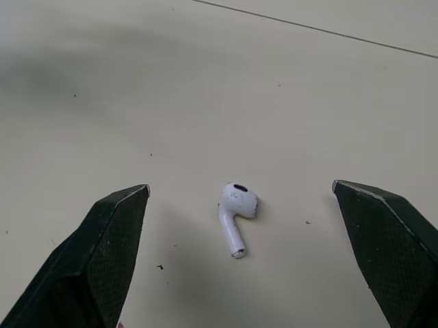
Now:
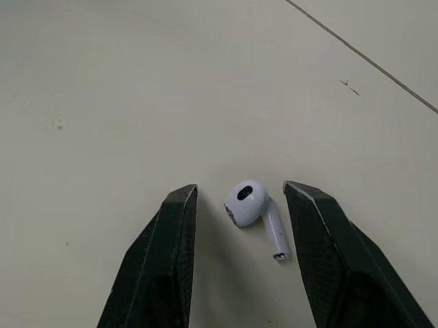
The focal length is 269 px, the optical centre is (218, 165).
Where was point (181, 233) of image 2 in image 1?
on the gripper
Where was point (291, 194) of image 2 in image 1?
on the gripper
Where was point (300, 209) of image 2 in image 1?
on the gripper
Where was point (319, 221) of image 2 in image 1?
on the gripper
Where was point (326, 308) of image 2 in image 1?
on the gripper
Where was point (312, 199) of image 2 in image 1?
on the gripper
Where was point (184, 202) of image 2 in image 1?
on the gripper
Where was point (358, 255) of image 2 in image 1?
on the gripper
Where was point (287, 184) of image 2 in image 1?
on the gripper
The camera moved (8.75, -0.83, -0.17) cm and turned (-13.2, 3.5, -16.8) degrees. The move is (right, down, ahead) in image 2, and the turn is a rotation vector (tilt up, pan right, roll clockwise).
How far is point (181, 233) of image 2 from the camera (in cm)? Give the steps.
In image 1: it moves with the camera, so can't triangulate
Depth ≈ 6.8 cm
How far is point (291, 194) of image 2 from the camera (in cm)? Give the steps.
In image 1: it moves with the camera, so can't triangulate
Depth ≈ 8.3 cm
